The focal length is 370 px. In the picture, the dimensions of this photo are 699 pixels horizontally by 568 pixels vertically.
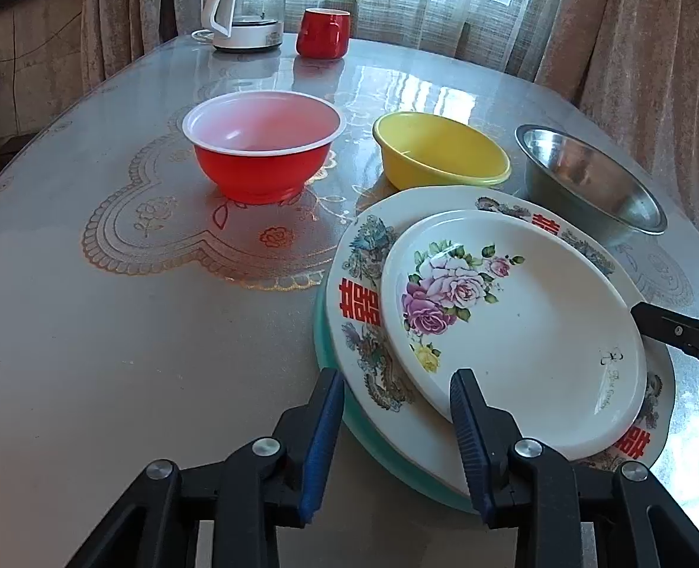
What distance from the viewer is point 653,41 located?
0.563 m

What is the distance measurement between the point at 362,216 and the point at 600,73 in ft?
3.414

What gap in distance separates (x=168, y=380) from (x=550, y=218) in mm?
248

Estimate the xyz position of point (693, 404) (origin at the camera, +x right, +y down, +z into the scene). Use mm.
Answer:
(253, 93, 169)

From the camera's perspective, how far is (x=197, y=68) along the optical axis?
450mm

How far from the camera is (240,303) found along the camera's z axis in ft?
0.618

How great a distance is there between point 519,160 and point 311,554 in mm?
413

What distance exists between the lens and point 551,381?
156mm

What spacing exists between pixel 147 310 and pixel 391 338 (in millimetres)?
132

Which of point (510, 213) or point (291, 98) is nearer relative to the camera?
point (510, 213)

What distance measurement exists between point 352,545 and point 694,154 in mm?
1467

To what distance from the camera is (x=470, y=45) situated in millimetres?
904

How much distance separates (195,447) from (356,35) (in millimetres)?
1115

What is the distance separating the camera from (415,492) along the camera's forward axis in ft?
0.441

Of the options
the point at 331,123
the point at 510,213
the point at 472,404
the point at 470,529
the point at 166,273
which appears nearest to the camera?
the point at 472,404

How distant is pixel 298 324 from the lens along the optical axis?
18.5 cm

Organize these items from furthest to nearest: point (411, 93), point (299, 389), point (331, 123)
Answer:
point (411, 93) > point (331, 123) > point (299, 389)

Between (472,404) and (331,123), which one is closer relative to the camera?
(472,404)

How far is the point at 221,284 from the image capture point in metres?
0.195

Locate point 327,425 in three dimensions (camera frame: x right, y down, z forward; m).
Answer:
(-0.007, 0.038, 0.094)

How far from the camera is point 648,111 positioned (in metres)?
0.685

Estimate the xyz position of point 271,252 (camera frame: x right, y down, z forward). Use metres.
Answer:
(-0.047, -0.019, 0.216)

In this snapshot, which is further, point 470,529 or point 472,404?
point 470,529
